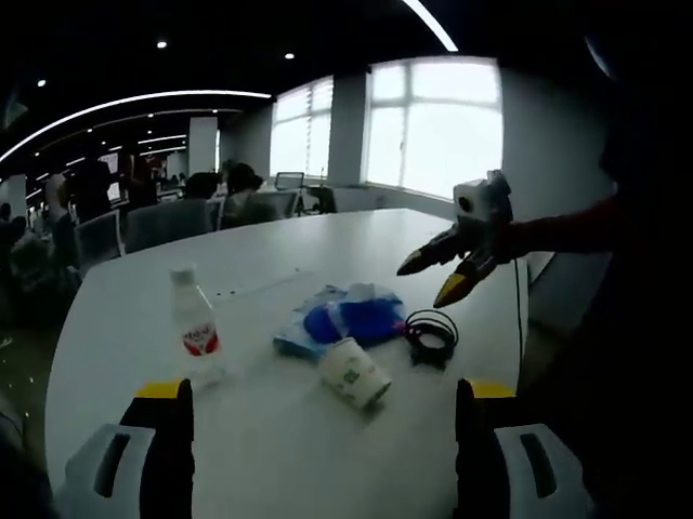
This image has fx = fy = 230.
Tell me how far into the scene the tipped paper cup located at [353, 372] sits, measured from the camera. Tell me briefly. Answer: Roughly 0.9 ft.
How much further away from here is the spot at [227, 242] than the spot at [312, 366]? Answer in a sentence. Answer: It's 1.6 ft deeper.
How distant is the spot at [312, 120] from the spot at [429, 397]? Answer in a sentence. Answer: It comes to 12.7 ft.
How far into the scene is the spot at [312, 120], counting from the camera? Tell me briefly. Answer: 10.1 ft.
